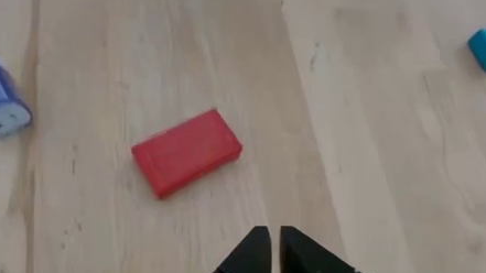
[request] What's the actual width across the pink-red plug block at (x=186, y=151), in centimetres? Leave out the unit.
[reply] 3.6
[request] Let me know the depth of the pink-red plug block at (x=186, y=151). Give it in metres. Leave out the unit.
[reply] 0.221
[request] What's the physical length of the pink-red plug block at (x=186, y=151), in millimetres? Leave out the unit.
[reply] 61
